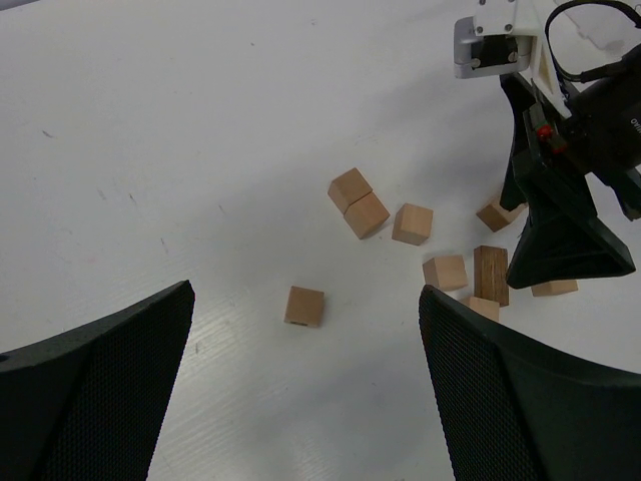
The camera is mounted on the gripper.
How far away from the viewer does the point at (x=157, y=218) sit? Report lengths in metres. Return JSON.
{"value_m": 0.378}
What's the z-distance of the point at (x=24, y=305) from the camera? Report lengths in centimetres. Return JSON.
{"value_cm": 33.9}
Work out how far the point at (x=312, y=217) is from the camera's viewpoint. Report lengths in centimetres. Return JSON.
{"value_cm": 40.0}
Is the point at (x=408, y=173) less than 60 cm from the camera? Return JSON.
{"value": true}
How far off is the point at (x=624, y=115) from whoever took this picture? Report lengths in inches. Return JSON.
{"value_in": 8.4}
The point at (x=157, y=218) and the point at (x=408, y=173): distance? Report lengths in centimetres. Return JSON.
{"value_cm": 26.5}
